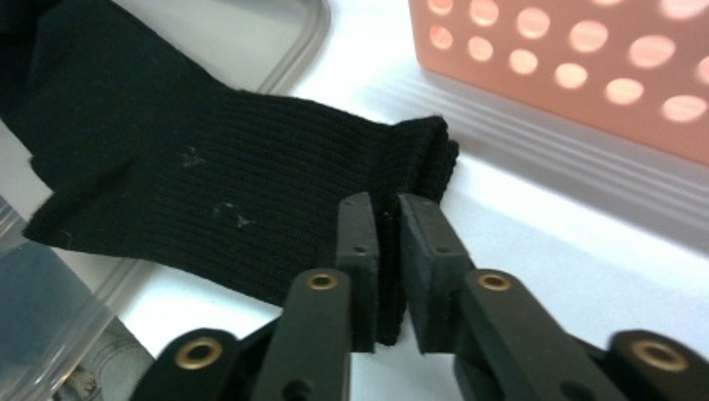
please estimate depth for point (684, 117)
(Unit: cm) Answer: about 10.1 cm
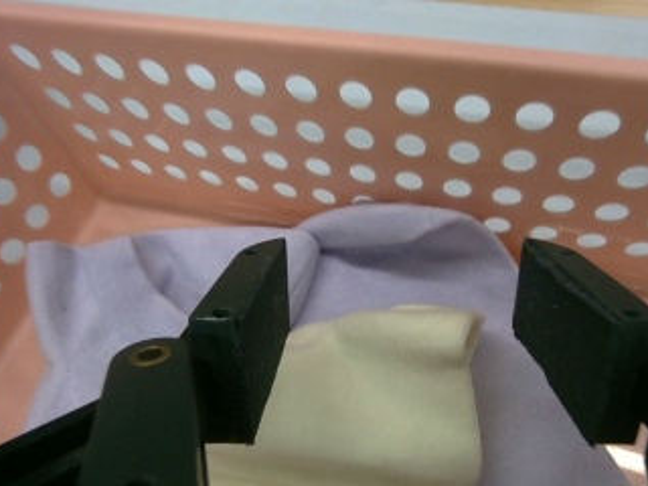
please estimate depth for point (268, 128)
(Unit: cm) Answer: about 13.5 cm
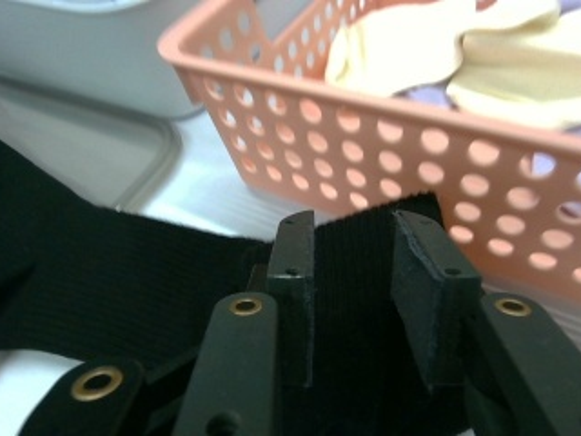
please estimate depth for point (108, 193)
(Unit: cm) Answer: about 23.6 cm
